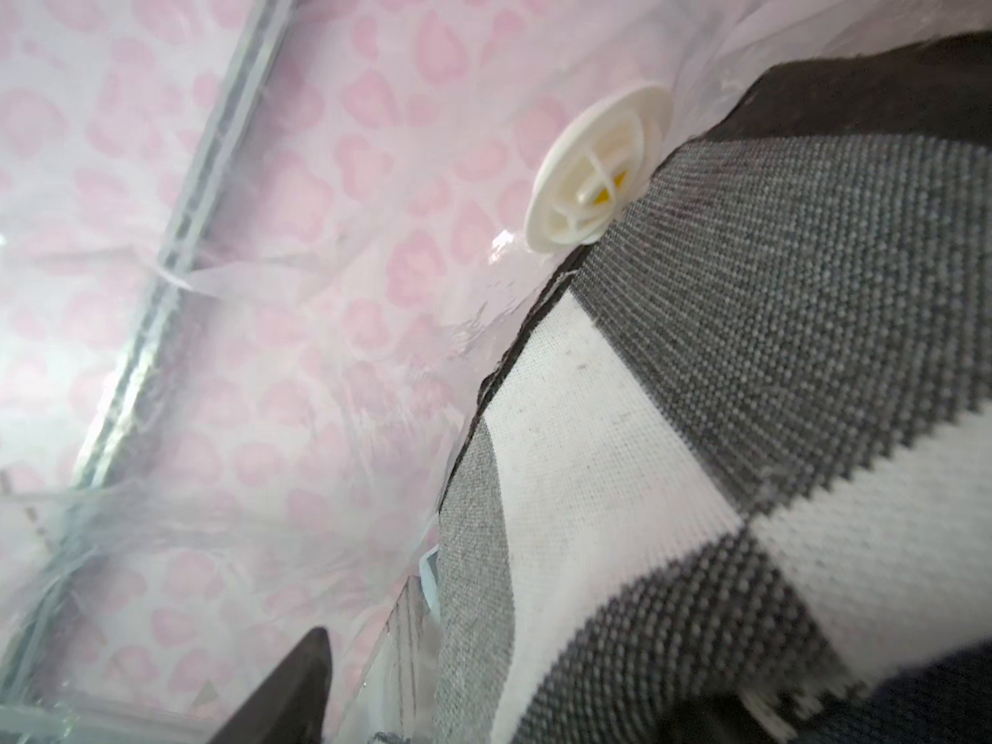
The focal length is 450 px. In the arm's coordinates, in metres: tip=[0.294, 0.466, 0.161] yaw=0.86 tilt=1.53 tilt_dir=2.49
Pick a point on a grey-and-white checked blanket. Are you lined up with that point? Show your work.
Grey-and-white checked blanket: at (819, 358)
Going straight down, the gripper lands at: (529, 669)
Gap right in the picture ≈ 0.080 m
Gap up in the picture ≈ 0.030 m
Picture right, in the arm's axes = (cos(yaw), sin(yaw)) = (cos(0.86), sin(0.86)) = (0.652, 0.758)
Picture up, in the arm's axes = (-sin(yaw), cos(yaw)) = (-0.758, 0.652)
Move = gap right · picture right + gap up · picture up = 0.080 · (0.652, 0.758) + 0.030 · (-0.758, 0.652) = (0.029, 0.080) m
New position = tip + move = (0.294, 0.466) + (0.029, 0.080) = (0.323, 0.546) m
Distance to move = √(0.029² + 0.080²) = 0.085 m
Lined up (within 0.02 m)? 0.085 ≥ 0.02, so no
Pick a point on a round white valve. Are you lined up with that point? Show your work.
Round white valve: at (598, 173)
Going straight down, the gripper lands at: (529, 669)
Gap right in the picture ≈ 0.083 m
Gap up in the picture ≈ 0.075 m
Picture right, in the arm's axes = (cos(yaw), sin(yaw)) = (cos(0.86), sin(0.86)) = (0.652, 0.758)
Picture up, in the arm's axes = (-sin(yaw), cos(yaw)) = (-0.758, 0.652)
Move = gap right · picture right + gap up · picture up = 0.083 · (0.652, 0.758) + 0.075 · (-0.758, 0.652) = (-0.003, 0.112) m
New position = tip + move = (0.294, 0.466) + (-0.003, 0.112) = (0.291, 0.578) m
Distance to move = √((-0.003)² + 0.112²) = 0.112 m
Lined up (within 0.02 m)? 0.112 ≥ 0.02, so no
